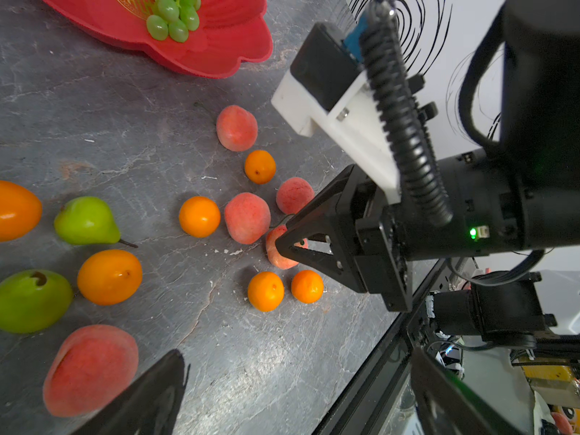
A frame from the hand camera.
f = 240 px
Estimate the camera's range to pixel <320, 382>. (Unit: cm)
That's 24.5 cm.
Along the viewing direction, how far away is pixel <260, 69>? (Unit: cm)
33.9 cm or so.
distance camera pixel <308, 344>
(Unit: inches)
Pixel <308, 344> sits about 9.9 in away.
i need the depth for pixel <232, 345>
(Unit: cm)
Close to 20.8 cm.
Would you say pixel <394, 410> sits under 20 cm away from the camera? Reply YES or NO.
NO
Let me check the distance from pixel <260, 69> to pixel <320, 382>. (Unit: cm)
About 36.8 cm.
